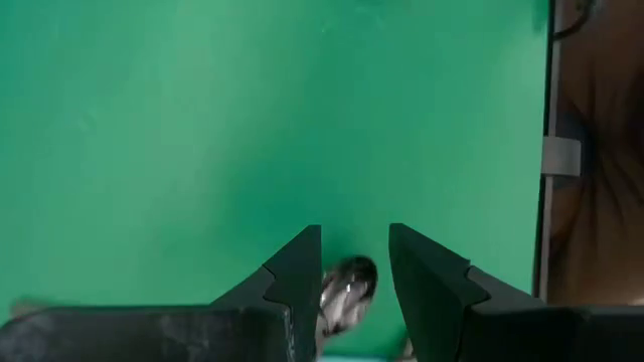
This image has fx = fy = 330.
fingertips to the metal spoon @ <344, 293> ... left by 0 mm / down by 52 mm / forward by 39 mm
